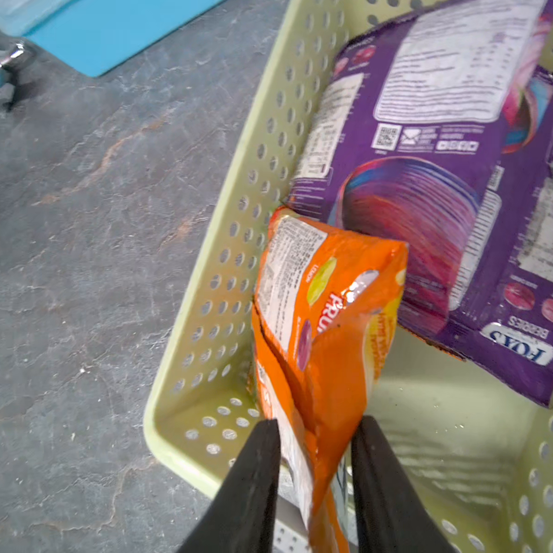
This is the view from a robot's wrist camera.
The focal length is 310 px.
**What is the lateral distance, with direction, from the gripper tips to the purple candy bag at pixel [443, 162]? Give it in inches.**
2 inches right

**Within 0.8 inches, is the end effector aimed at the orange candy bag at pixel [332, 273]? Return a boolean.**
false

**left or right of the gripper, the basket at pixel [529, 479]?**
right

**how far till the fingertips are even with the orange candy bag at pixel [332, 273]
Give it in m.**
roughly 0.03 meters

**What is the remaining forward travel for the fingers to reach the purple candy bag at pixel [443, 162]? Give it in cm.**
roughly 8 centimeters

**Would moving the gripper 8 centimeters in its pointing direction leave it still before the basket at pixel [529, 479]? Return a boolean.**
false

